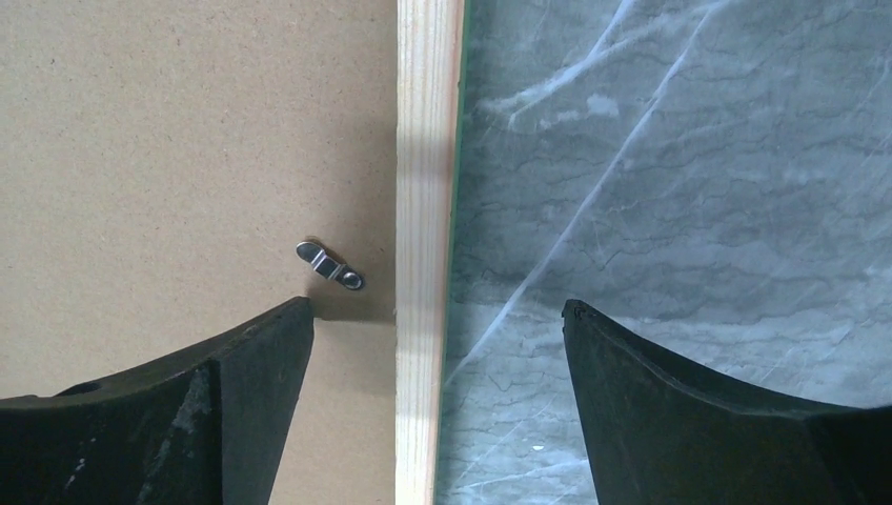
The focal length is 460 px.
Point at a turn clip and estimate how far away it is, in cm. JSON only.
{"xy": [329, 264], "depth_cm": 15.2}
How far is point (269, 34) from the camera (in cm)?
12.4
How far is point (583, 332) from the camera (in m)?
0.125
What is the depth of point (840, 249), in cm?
13.6
